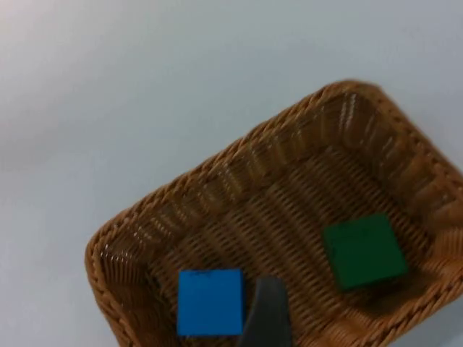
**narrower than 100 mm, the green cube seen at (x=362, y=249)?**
Yes

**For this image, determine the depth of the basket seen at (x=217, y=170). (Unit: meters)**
0.375 m

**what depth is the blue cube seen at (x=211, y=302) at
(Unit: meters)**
0.342 m

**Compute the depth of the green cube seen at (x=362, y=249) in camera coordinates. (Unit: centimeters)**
34.1 cm

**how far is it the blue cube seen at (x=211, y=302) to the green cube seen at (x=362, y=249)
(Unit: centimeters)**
12.4 cm

